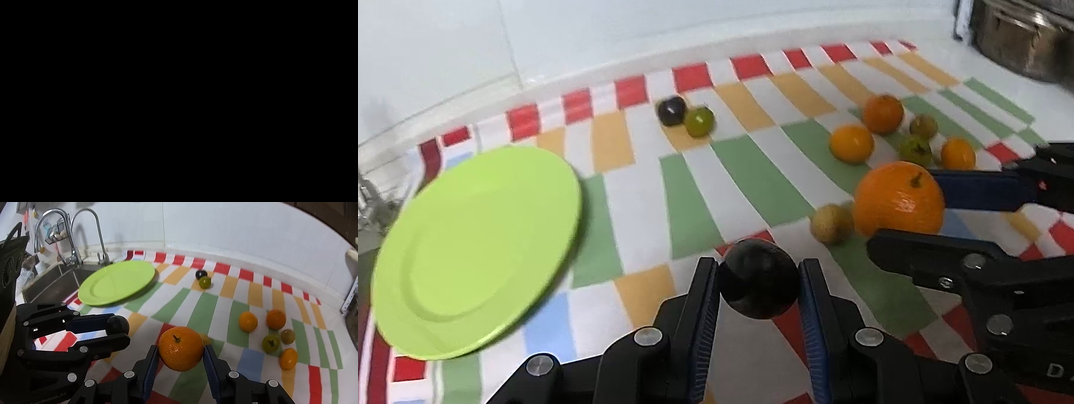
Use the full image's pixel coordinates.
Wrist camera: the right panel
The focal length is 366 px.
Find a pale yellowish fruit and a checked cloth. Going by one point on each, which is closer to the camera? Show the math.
Pale yellowish fruit: at (832, 223), depth: about 22.7 cm
Checked cloth: at (703, 201), depth: about 27.0 cm
Compare the depths: 22.7 < 27.0
Answer: pale yellowish fruit
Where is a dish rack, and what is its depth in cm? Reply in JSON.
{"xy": [967, 1], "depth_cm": 53.3}
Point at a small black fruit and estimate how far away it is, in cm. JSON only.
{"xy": [760, 278], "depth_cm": 11.0}
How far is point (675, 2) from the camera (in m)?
0.39
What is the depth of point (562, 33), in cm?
34.9
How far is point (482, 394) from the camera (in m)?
0.14
